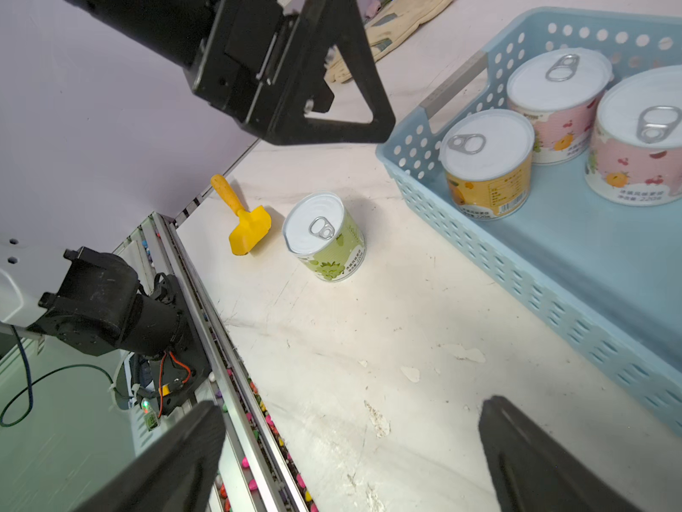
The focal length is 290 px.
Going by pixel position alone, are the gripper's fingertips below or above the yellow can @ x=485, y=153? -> Below.
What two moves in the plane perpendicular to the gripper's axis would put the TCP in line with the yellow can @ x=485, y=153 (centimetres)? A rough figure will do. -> 12 cm to the right, then 5 cm up.
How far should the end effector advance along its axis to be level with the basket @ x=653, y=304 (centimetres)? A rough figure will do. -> About 10 cm.
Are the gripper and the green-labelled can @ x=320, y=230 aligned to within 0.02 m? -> No.
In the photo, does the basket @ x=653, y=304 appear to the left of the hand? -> No.
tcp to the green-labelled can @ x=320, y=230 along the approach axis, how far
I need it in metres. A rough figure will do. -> About 0.21 m.
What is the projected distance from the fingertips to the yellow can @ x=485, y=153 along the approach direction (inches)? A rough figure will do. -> About 8 in.
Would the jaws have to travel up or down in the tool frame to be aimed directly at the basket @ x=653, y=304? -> Down.
